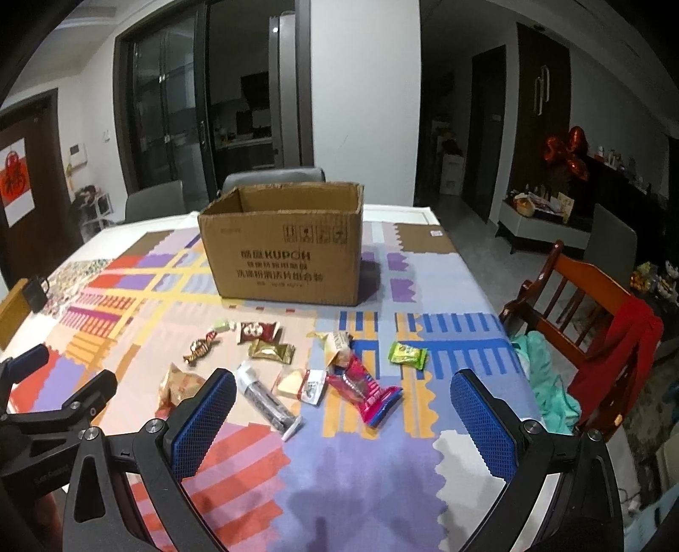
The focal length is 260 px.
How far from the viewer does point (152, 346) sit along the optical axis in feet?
1.060

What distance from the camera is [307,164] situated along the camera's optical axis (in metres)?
1.385

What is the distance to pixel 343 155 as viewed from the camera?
1.340 m

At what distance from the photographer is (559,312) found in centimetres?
139.3

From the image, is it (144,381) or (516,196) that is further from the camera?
(516,196)

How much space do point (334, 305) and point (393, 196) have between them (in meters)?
1.272

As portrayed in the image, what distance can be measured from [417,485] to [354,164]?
1.493m

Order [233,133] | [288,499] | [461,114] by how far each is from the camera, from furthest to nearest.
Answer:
[233,133] → [461,114] → [288,499]

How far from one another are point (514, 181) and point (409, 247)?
2.219 meters

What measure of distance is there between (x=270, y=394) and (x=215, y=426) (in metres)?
0.193

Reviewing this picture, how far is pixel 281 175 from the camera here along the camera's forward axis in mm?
785

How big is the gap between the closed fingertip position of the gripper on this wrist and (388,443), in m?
0.160

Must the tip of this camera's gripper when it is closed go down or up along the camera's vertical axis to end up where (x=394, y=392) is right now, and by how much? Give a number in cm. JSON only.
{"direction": "down", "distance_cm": 6.9}

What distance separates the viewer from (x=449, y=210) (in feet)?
9.193

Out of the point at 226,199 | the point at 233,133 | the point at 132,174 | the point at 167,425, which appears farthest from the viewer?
the point at 233,133

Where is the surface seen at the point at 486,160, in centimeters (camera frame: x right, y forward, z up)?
(165.6, 241.8, 152.5)

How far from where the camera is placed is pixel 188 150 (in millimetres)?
1402

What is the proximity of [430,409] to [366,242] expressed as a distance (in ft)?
1.287

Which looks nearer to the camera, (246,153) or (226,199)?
(226,199)

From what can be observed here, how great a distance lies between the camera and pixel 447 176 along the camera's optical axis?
10.267 feet

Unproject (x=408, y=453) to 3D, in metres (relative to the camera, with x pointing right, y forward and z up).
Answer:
(0.064, 0.220, -0.160)

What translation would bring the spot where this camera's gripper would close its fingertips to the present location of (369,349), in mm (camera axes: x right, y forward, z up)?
(33, 202, -37)

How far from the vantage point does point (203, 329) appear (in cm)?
35.9

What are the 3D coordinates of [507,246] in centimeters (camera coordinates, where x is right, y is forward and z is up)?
(157.2, 213.1, 43.6)

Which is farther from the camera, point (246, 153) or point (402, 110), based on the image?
point (246, 153)

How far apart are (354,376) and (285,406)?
8.4cm

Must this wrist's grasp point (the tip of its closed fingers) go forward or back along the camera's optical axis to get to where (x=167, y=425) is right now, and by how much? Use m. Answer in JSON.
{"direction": "back", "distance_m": 0.067}
